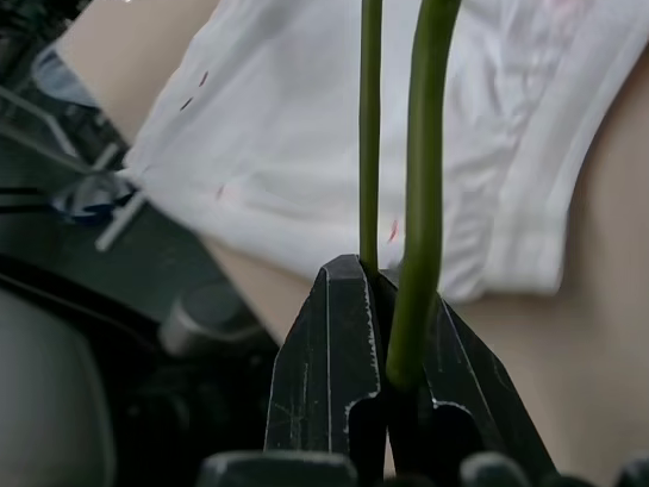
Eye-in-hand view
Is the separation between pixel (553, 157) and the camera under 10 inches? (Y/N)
Y
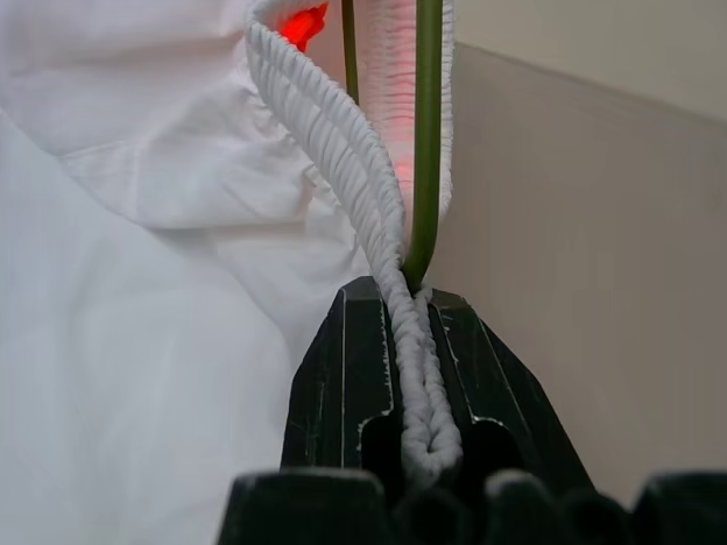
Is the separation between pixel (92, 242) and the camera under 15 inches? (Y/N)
Y
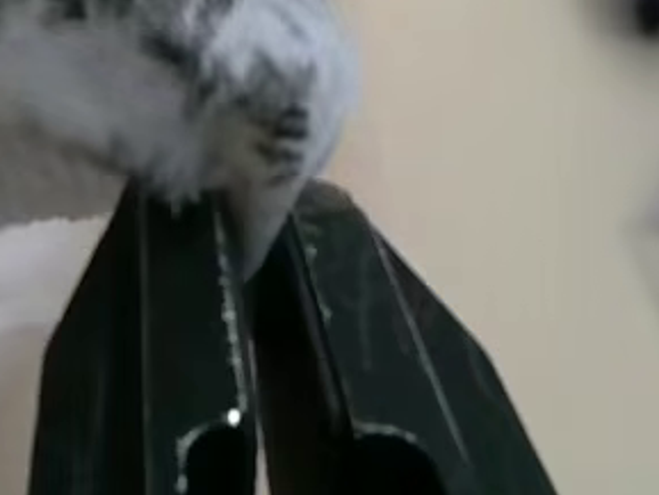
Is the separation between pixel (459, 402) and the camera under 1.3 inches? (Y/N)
N
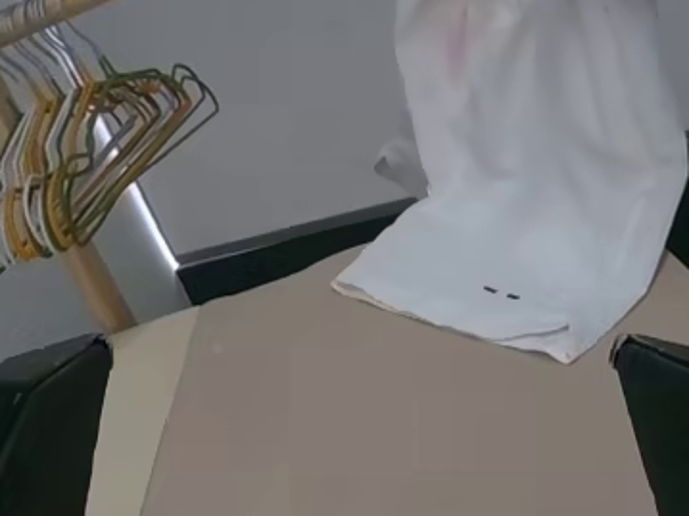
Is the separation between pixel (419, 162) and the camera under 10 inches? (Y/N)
N
